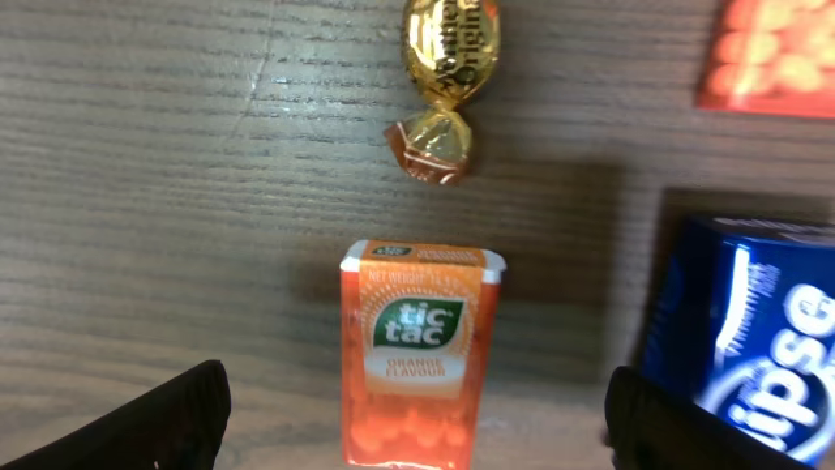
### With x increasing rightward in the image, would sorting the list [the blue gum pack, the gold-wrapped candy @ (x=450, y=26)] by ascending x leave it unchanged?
No.

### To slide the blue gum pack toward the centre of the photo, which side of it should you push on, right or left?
Right.

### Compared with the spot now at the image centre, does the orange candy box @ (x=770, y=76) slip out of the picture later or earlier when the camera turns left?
Earlier.

